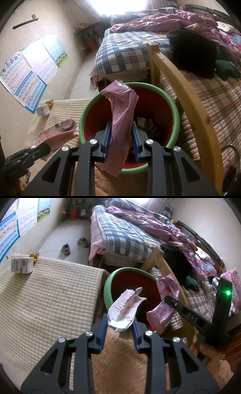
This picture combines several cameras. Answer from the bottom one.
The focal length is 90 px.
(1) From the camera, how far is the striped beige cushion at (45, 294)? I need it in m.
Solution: Around 0.203 m
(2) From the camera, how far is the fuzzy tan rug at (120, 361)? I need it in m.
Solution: Around 0.137 m
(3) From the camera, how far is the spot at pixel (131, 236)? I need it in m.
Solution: Around 0.454 m
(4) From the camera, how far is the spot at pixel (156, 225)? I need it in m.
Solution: Around 0.821 m
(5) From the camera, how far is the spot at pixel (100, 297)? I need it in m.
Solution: Around 0.278 m
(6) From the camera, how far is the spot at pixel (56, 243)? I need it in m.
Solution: Around 0.920 m
